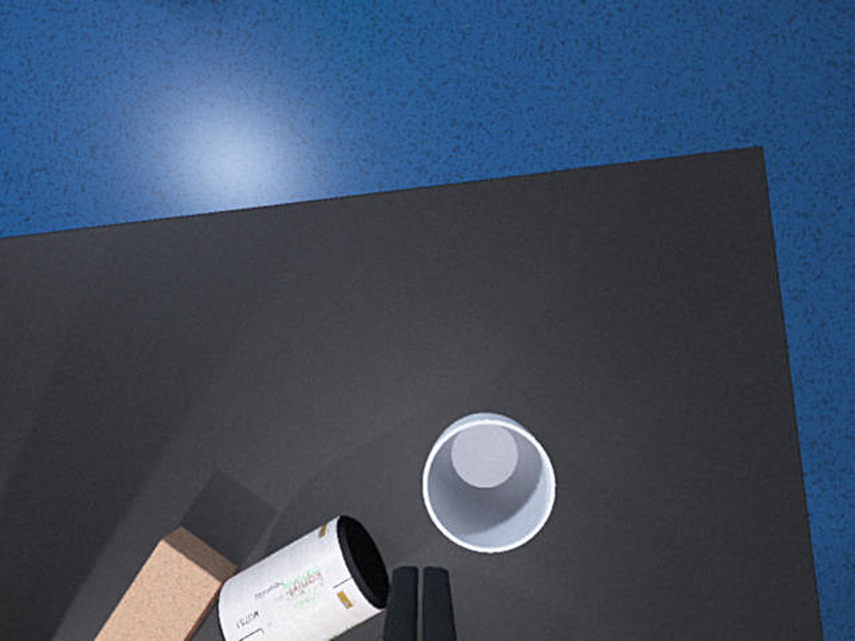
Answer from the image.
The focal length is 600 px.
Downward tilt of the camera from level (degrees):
86
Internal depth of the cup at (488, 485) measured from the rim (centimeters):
10.0
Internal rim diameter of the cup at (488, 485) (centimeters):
7.9
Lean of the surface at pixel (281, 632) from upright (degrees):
79
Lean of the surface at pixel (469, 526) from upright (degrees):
3
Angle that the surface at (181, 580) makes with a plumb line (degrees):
90
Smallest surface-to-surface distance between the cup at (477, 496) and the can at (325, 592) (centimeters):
7.2
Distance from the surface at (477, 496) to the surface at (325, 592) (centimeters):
13.2
